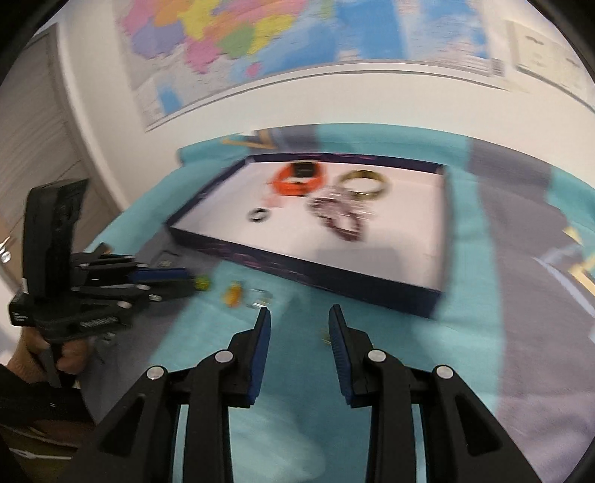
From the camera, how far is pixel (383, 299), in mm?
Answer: Roughly 143 mm
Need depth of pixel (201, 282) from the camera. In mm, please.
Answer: Roughly 196 mm
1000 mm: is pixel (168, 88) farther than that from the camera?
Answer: No
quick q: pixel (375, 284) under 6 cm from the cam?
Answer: No
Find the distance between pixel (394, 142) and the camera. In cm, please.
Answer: Roughly 31.8 cm
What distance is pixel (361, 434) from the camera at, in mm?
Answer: Roughly 90 mm
